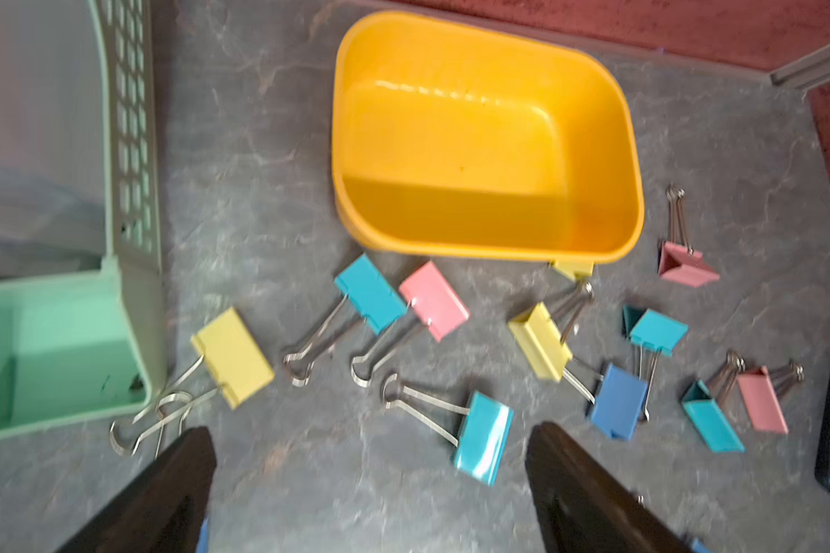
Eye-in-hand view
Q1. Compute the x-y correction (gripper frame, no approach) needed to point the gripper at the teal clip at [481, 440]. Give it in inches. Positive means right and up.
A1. (3.2, -6.3)

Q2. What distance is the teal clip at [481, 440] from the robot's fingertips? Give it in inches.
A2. 8.3

